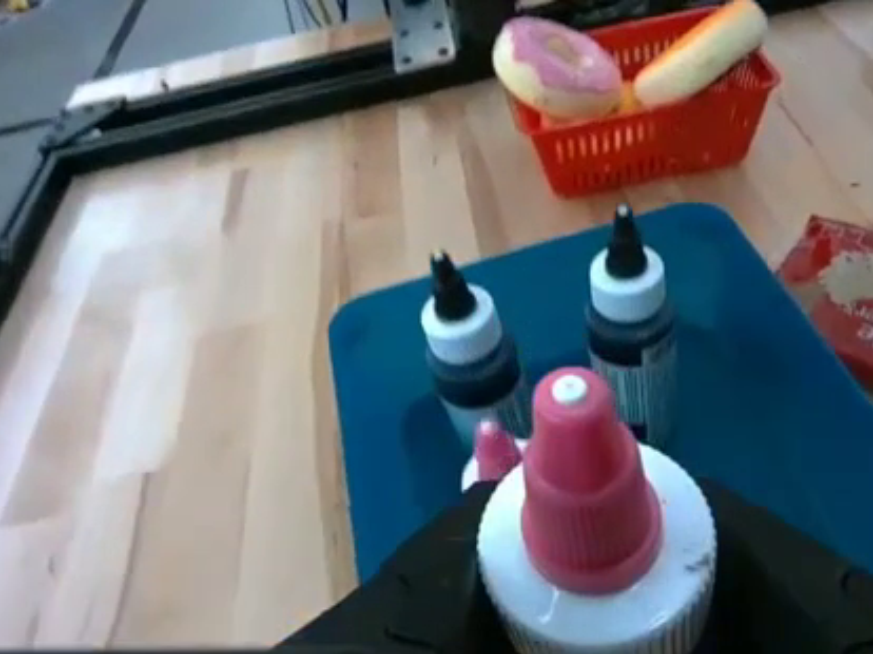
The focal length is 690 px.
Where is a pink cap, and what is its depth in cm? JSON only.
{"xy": [589, 509], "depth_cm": 6.9}
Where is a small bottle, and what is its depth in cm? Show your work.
Location: (631, 317)
Endpoints: (587, 329), (673, 323)
Size in pixels = sqrt((673 - 587)^2 + (329 - 323)^2) = 86 px
Physical size ≈ 3.2 cm
Depth = focal length * physical size / size in pixels = 690 * 3.2 / 86 = 25.7 cm
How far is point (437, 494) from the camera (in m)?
0.311
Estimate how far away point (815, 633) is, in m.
0.066
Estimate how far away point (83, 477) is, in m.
0.350
